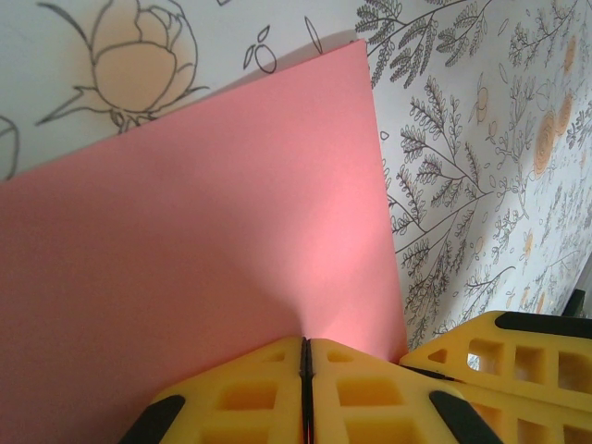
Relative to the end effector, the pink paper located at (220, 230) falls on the left.
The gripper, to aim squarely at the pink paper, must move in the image up.
